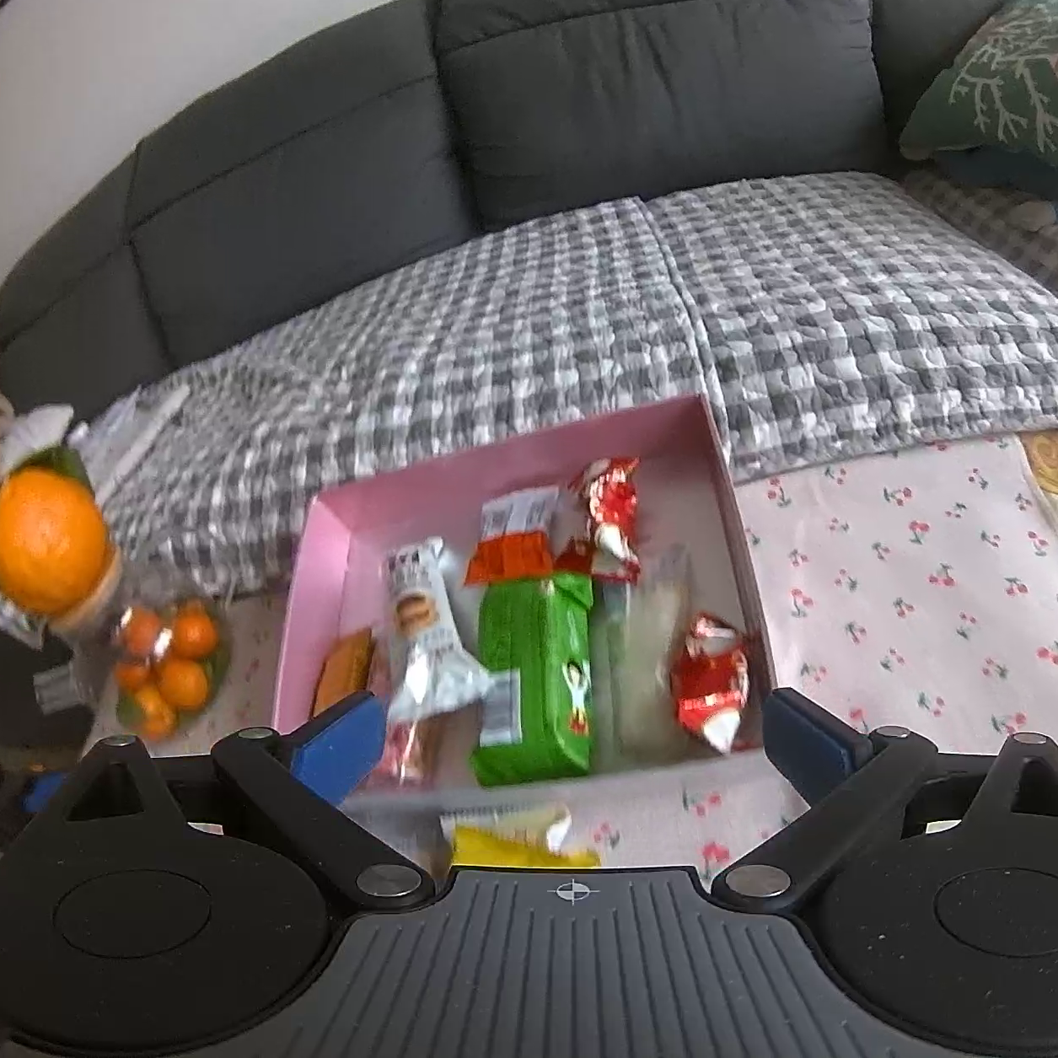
> how wide would u say the green packet at (534, 622) is
Edge to edge, the green packet at (534, 622) spans 44 mm.
> How far apart, point to point, are the green packet at (534, 622) and the pale cherry-print cloth at (927, 592)?
distance from the green packet at (534, 622) to the pale cherry-print cloth at (927, 592) is roughly 207 mm
> how long is the green packet at (534, 622) actually, not in the image
The physical length of the green packet at (534, 622) comes to roughly 94 mm.
